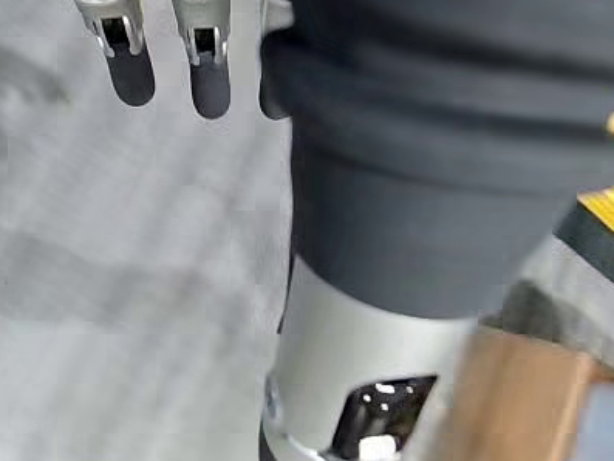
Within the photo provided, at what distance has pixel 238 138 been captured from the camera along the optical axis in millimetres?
603

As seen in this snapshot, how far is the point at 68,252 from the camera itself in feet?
1.650

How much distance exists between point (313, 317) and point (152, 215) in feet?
1.645

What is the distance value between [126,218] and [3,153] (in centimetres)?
14.2

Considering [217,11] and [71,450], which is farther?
[71,450]

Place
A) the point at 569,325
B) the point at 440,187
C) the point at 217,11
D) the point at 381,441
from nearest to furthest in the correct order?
the point at 440,187
the point at 381,441
the point at 217,11
the point at 569,325

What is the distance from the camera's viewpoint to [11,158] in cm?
47.1

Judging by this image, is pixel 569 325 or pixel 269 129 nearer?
pixel 269 129

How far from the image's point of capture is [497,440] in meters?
0.763

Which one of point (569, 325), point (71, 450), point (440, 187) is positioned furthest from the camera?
point (569, 325)

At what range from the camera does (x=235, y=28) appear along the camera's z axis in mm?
600

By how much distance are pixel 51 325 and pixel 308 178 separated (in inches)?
20.63

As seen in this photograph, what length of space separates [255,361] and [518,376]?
0.448 metres

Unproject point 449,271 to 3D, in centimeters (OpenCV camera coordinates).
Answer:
(2.0, 0.6, 6.7)

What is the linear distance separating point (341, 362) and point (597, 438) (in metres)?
0.745

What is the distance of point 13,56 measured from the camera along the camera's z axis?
469mm

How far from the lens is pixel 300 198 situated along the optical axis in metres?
0.075

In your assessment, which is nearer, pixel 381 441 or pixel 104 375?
pixel 381 441

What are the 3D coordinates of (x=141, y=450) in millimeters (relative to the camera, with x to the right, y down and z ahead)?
(-199, 264, 548)

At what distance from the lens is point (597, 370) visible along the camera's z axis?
0.732m

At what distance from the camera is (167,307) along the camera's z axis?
55.9 cm

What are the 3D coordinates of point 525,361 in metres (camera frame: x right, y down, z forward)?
(0.353, 0.213, 0.798)

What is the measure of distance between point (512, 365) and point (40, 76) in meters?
0.808
